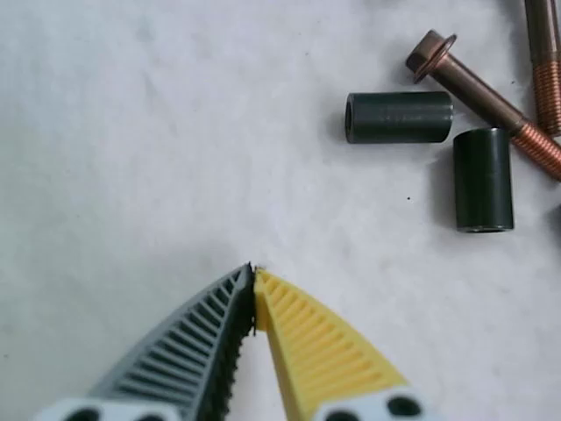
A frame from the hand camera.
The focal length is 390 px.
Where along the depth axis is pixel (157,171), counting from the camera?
0.164 metres
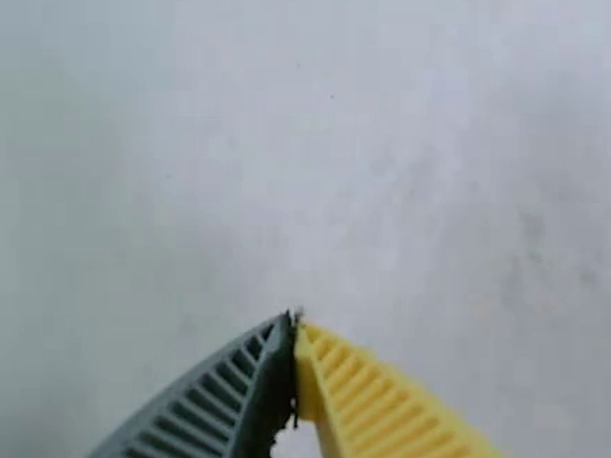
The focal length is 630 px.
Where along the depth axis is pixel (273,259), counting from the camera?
0.219 metres
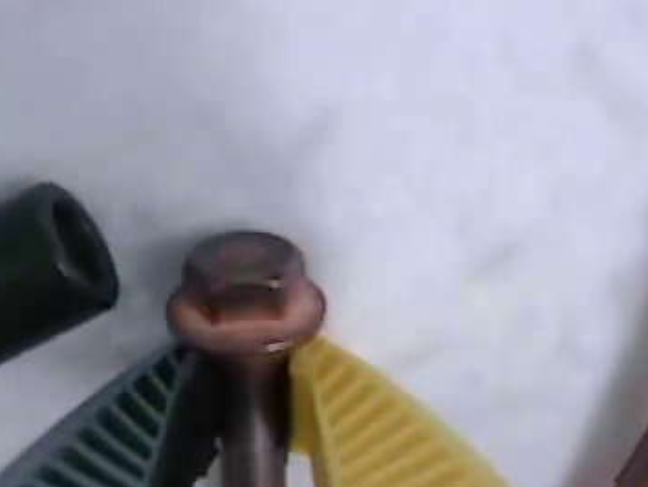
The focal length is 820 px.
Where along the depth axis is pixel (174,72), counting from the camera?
0.111 metres
